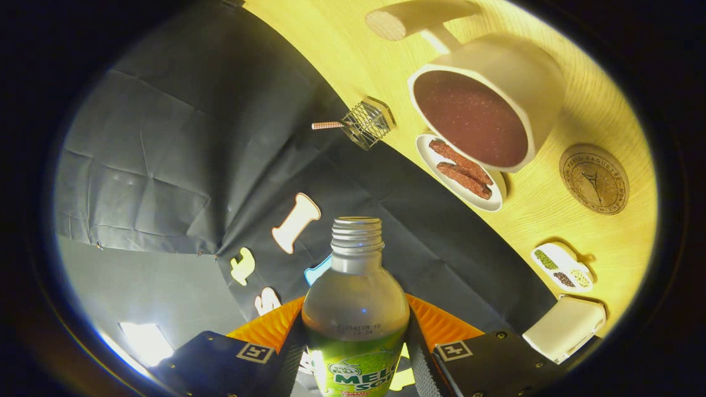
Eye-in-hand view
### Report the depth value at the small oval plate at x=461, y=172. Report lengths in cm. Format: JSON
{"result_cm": 29.5}

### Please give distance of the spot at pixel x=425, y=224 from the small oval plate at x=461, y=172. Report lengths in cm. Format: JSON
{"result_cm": 31.3}

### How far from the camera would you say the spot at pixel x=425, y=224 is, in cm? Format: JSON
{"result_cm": 57.5}

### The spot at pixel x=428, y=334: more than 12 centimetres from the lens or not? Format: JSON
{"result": false}

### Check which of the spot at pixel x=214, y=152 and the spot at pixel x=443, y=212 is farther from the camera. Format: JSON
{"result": "spot at pixel x=214, y=152"}

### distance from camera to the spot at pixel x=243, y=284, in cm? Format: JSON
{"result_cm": 98.7}

